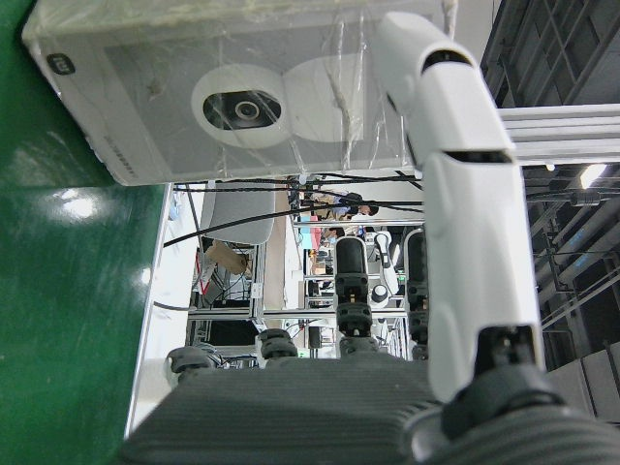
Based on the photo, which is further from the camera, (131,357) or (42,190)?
(131,357)

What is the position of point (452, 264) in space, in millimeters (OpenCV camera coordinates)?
(26, 5, 83)

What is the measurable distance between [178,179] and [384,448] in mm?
184

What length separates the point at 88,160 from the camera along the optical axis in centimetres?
22.3

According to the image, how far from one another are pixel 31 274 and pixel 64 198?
0.04m

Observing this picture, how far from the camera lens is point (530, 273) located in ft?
0.27

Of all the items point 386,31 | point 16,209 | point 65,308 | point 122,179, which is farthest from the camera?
point 122,179

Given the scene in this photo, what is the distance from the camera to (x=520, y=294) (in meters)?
0.08

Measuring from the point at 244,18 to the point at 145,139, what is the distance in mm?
78

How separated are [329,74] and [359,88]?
1.4 centimetres

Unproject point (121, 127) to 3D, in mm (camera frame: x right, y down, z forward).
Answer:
(-86, -49, 203)

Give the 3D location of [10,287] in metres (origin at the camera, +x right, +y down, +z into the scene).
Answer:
(-0.110, 0.019, 0.164)

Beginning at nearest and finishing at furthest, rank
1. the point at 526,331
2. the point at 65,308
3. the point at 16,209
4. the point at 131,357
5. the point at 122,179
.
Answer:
the point at 526,331 < the point at 16,209 < the point at 65,308 < the point at 122,179 < the point at 131,357

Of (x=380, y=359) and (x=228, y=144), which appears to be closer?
(x=380, y=359)

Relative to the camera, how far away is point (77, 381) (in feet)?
0.67

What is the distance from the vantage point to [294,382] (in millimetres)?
101

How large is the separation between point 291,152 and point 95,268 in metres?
0.11

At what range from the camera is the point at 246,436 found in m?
0.08

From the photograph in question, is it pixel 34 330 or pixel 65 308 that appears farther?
pixel 65 308

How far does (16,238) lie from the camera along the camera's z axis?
0.17 m

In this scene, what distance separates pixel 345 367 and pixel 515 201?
54mm

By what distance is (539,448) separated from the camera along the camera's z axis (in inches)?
2.71

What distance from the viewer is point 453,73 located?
9.7cm
